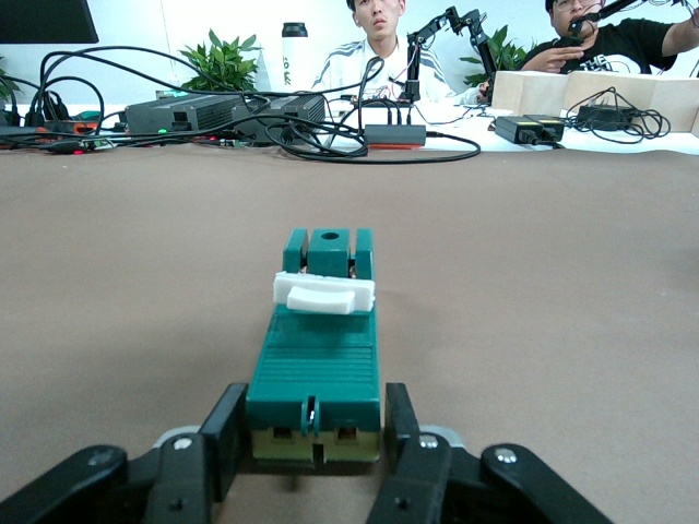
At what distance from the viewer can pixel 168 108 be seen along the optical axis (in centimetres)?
66.2

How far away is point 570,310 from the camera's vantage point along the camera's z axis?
0.230 m

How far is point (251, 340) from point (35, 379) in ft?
0.306

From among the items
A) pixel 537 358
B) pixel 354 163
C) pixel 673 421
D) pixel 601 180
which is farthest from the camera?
pixel 354 163

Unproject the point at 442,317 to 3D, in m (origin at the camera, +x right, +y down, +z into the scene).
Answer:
(0.048, 0.027, 0.225)

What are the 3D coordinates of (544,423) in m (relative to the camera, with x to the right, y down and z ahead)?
(0.073, 0.059, 0.159)

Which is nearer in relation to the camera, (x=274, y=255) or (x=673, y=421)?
(x=673, y=421)

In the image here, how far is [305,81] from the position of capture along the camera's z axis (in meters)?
1.106

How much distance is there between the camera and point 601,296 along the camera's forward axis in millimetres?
242

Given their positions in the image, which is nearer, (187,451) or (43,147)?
(187,451)

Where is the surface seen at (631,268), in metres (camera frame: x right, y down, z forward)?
(0.183, 0.001, 0.275)

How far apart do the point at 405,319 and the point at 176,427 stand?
119mm

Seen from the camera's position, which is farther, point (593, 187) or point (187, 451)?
point (593, 187)

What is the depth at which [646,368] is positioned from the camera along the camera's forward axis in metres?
0.187

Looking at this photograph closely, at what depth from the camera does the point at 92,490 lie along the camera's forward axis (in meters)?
0.097

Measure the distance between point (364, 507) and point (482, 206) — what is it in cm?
30.8

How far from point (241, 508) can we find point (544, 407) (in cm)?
11.8

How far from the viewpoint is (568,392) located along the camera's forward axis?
0.571 feet

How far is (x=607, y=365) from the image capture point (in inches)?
7.42

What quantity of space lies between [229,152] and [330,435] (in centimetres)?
53.7

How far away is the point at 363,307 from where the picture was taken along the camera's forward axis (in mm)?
158

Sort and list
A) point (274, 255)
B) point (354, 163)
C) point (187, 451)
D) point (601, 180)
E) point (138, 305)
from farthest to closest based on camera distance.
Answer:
point (354, 163) > point (601, 180) > point (274, 255) > point (138, 305) > point (187, 451)

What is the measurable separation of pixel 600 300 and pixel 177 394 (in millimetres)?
225
